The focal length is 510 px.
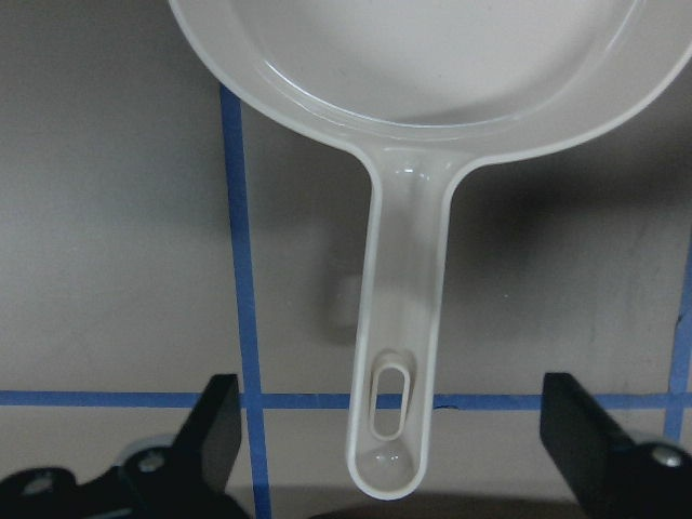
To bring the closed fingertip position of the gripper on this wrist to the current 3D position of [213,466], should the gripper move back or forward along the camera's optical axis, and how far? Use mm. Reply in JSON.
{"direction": "back", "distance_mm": 43}

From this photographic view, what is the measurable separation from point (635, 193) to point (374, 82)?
141 millimetres

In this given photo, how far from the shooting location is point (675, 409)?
0.28 meters

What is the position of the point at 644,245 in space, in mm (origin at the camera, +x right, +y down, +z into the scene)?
(149, -6, 259)

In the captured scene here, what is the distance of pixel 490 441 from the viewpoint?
29.2 cm

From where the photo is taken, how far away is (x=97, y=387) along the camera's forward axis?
292 mm

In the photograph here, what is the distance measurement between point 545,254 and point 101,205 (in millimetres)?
233

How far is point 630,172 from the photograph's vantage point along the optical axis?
0.25 meters

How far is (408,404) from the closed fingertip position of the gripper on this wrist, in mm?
40

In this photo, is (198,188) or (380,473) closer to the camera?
(380,473)

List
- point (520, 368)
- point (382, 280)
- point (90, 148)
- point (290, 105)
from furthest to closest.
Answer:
point (520, 368), point (90, 148), point (290, 105), point (382, 280)

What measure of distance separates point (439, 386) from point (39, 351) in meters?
0.23

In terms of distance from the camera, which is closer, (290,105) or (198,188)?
(290,105)

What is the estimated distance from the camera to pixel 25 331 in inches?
11.17

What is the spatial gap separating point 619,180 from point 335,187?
0.464 feet

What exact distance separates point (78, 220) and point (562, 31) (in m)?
0.26

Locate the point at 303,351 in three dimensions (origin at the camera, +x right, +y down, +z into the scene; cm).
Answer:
(-2.9, 5.2, 28.1)

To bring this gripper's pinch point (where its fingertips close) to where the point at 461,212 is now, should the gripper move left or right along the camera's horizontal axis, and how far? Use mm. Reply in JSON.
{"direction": "right", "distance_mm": 43}

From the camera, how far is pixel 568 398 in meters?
0.12

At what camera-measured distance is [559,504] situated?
0.30 meters

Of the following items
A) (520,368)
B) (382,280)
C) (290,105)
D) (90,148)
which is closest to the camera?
(382,280)

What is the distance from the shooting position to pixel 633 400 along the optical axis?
28.2 centimetres

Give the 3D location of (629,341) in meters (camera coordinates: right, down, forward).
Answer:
(0.149, 0.045, 0.273)

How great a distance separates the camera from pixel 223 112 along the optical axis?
0.820 feet

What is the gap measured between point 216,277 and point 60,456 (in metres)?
0.15

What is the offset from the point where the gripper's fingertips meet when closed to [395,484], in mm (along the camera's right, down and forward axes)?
(3, 45, 26)

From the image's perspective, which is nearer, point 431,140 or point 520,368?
point 431,140
